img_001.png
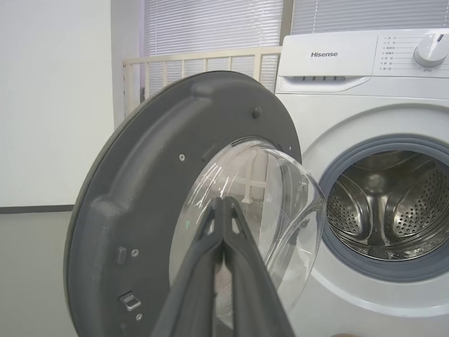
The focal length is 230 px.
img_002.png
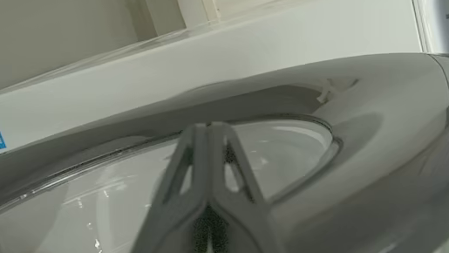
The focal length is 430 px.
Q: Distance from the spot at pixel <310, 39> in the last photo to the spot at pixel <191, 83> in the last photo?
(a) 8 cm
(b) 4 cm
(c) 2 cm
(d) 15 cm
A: d
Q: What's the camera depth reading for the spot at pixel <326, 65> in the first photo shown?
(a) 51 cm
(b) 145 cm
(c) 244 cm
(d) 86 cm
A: a
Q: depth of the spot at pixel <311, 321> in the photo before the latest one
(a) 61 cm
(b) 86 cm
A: a
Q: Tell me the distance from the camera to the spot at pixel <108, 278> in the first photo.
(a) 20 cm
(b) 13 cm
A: a
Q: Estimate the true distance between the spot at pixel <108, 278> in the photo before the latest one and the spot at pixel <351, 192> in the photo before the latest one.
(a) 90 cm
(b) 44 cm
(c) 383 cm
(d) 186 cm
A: a
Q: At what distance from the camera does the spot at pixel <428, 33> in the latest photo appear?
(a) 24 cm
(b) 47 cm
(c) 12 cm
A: b
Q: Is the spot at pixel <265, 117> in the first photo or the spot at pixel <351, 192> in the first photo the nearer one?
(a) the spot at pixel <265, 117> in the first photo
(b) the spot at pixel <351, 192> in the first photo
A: a
